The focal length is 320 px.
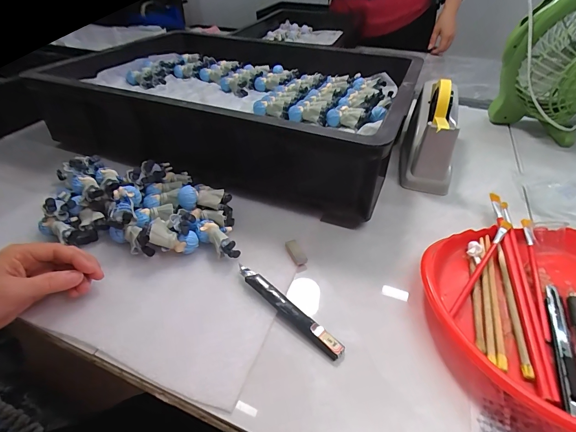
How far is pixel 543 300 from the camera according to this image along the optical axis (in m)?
0.330

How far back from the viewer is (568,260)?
0.372 m

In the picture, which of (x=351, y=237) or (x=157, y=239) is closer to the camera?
(x=157, y=239)

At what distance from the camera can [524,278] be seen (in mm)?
352

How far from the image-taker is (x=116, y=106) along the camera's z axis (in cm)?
47.9

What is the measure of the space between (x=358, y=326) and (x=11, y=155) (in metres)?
0.655

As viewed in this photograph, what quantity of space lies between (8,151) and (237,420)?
64.8 centimetres

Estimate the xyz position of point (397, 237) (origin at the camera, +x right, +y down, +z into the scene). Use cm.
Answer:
(14.0, 2.8, 41.4)

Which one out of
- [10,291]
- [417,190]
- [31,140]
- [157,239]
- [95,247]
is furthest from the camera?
[31,140]

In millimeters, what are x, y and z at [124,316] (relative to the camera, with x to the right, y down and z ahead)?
(-164, 101, 324)

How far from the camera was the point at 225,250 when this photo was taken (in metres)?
0.365

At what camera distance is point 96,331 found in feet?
1.009

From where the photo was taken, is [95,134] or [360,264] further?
[95,134]

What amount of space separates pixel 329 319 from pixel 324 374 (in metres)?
0.054

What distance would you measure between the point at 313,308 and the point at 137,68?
0.627m

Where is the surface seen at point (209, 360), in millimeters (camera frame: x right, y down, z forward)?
(-70, 129, 289)

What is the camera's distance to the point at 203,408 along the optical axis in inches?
10.37

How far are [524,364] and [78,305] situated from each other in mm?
425

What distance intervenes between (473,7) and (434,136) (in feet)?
2.755

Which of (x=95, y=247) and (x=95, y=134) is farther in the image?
(x=95, y=134)

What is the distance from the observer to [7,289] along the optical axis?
0.285 meters

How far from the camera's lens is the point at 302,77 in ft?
2.132

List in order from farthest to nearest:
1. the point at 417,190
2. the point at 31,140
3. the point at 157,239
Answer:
the point at 31,140 → the point at 417,190 → the point at 157,239
